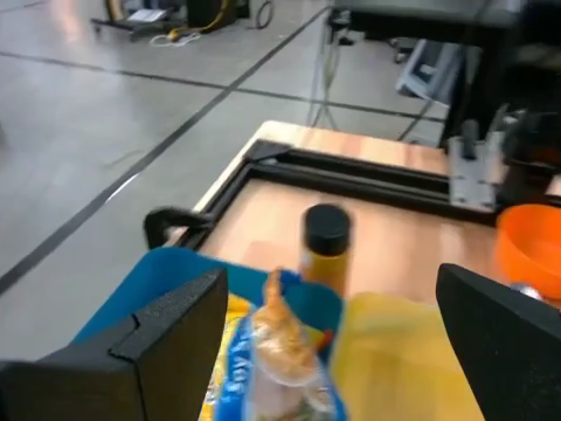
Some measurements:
[request] Going by the picture, should the yellow bin near (397, 375) be shifted left or right to make it more off-centre?
[reply] Right
[request] Which way should I slide the picture under the crop box to centre the yellow bin near (397, 375), left or right?
[reply] Left
